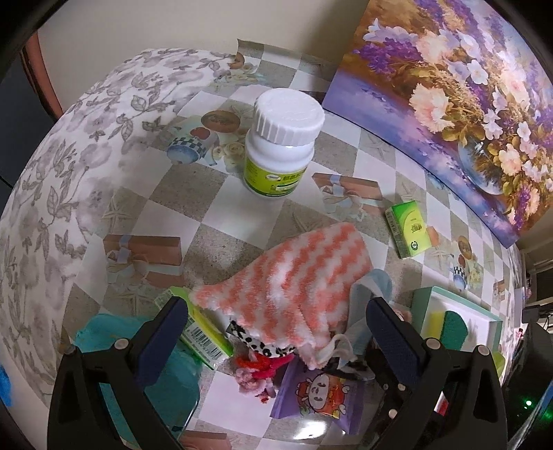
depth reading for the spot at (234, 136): 23.5 centimeters
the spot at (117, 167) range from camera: 19.7 centimeters
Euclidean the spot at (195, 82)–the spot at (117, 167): 18.8 centimeters
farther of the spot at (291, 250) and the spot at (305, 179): the spot at (305, 179)
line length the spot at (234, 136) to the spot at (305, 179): 10.1 centimeters
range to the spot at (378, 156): 26.9 centimeters
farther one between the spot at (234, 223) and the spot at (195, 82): the spot at (195, 82)
